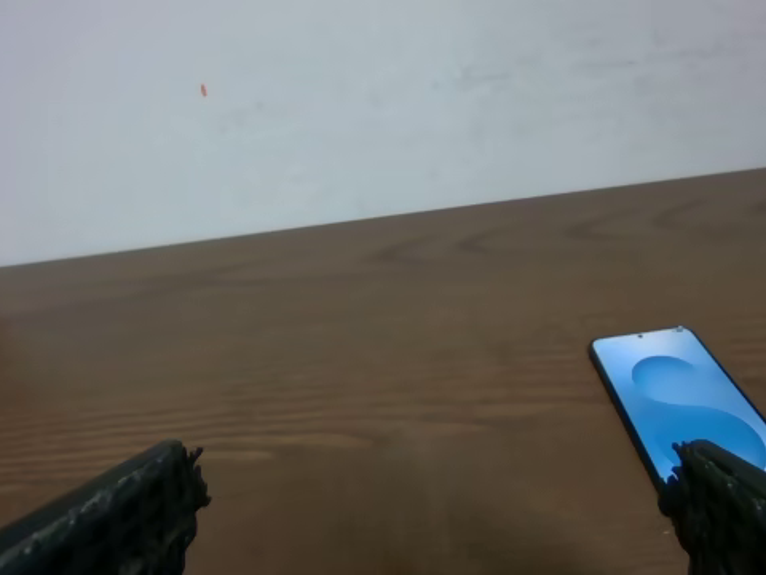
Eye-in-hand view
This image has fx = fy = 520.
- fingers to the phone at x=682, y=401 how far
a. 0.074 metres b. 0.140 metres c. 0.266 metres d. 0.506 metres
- c
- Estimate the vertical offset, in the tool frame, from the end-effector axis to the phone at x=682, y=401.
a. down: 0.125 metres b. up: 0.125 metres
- a
